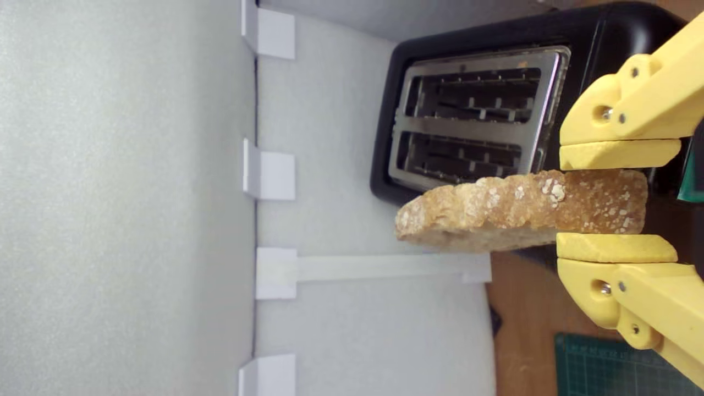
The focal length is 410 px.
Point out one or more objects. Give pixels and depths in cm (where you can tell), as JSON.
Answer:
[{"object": "bread", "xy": [517, 218]}, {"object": "toaster", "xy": [390, 126], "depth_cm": 60.0}, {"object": "silver top plate", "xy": [473, 123], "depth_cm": 46.9}]

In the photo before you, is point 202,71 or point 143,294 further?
point 202,71

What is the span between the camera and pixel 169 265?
43.2cm

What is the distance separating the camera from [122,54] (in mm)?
432

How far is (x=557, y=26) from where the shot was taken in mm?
370

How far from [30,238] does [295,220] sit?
0.344 metres

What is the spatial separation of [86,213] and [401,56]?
44.5 centimetres

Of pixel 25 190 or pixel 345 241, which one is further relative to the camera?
pixel 345 241

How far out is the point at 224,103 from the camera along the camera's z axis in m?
0.554

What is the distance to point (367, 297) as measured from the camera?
65.5 cm

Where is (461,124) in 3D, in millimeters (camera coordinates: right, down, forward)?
(144, -100, 487)

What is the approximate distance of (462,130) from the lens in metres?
0.484

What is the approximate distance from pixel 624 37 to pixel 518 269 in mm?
473

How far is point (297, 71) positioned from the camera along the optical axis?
2.168 feet

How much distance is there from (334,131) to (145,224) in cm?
34.6

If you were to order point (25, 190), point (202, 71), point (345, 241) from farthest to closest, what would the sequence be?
point (345, 241), point (202, 71), point (25, 190)

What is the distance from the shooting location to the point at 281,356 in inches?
22.90

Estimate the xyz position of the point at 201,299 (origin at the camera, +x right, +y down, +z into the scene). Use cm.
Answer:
(-15.8, 10.4, 46.6)
